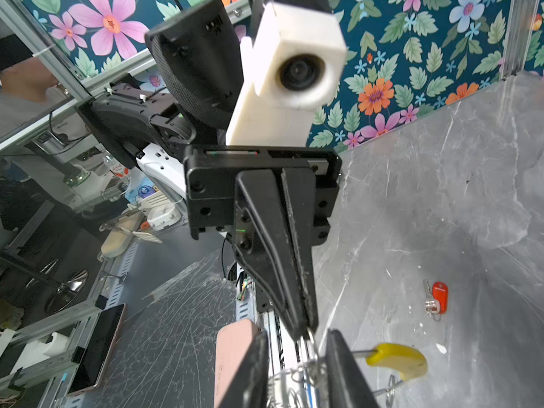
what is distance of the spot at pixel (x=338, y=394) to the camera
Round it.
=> Roughly 6 cm.
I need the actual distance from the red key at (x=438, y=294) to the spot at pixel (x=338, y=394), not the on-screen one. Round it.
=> ~40 cm
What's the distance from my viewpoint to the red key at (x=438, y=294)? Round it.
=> Looks like 37 cm.
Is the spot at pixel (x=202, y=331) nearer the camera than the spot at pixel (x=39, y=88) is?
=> yes
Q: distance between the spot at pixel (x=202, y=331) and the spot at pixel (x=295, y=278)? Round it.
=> Estimated: 47 cm.
